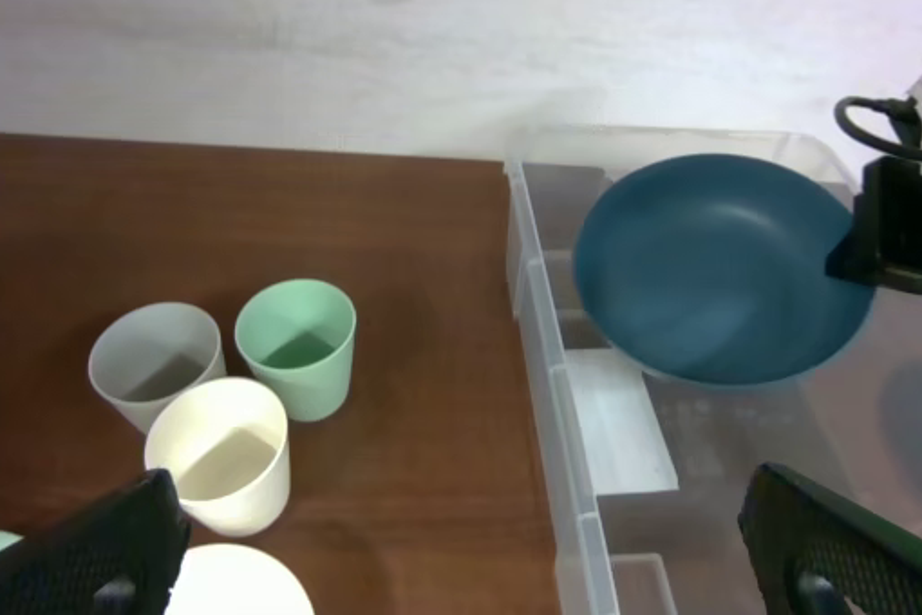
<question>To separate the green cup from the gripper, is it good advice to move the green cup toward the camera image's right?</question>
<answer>no</answer>
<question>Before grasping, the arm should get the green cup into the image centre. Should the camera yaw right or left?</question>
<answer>left</answer>
